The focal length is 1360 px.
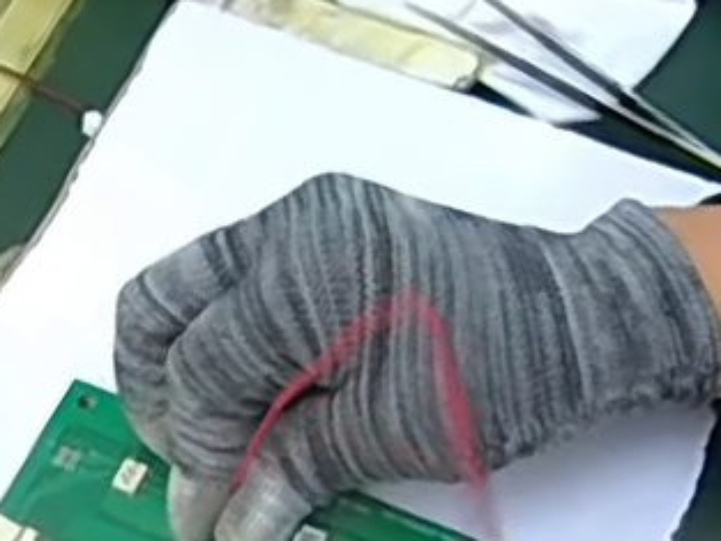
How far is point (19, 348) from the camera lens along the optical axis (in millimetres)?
362

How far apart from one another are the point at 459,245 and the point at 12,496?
12.9cm

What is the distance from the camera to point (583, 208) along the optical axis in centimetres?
41.1

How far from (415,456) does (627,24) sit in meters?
0.196

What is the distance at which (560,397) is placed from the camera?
302 mm

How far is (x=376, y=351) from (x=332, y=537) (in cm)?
6.3

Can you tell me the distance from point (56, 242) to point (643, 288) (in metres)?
0.166

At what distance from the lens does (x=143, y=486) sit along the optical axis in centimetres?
33.8

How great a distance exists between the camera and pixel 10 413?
349 millimetres

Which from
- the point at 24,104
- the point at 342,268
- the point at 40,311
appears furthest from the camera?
the point at 24,104

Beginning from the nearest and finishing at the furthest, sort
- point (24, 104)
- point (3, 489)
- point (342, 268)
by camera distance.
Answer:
point (342, 268)
point (3, 489)
point (24, 104)

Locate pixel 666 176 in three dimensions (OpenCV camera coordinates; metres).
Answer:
(0.090, -0.028, 0.401)

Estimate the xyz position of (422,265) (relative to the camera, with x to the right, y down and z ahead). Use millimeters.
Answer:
(13, -1, 293)

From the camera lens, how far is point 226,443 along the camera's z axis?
1.007 ft

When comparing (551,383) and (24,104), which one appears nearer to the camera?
(551,383)

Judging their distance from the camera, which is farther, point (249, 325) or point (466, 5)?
point (466, 5)

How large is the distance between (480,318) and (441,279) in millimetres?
12

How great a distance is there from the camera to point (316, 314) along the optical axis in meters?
0.291

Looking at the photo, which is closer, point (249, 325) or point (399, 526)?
point (249, 325)

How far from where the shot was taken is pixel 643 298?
312 mm

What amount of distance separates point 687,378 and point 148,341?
4.94 inches

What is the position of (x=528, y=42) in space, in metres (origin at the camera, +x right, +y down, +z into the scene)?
(0.053, -0.071, 0.431)

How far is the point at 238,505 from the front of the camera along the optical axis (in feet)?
1.034
